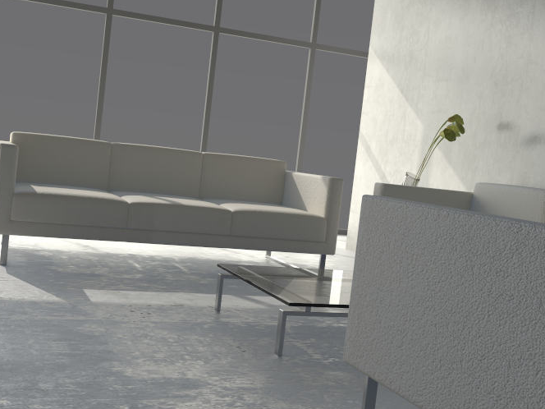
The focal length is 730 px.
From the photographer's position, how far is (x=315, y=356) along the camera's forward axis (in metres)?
2.54

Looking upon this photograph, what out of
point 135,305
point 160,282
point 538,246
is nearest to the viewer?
point 538,246

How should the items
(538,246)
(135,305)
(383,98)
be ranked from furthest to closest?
(383,98)
(135,305)
(538,246)

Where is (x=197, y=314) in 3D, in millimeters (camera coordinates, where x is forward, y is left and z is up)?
(2937, 304, -446)

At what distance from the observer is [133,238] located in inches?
146

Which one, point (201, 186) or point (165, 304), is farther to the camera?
point (201, 186)

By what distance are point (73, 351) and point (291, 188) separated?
2.53 meters

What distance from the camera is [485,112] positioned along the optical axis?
15.0 ft

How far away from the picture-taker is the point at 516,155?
429 cm

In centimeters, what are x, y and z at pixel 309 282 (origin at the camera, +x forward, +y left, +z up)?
(289, -14, -31)

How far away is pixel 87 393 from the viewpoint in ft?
6.15

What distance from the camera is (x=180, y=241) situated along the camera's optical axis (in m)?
3.81

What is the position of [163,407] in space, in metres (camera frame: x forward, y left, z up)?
(1.85, 0.28, -0.52)

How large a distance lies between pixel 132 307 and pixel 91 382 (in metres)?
0.96

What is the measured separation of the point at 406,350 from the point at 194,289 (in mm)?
1918

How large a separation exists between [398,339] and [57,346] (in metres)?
1.12

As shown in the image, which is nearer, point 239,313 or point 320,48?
point 239,313

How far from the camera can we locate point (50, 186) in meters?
3.86

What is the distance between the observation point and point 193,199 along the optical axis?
4088mm

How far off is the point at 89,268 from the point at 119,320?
3.45ft

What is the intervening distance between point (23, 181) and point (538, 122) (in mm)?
2900

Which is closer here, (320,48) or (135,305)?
(135,305)

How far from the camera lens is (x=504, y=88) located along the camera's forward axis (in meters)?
4.42
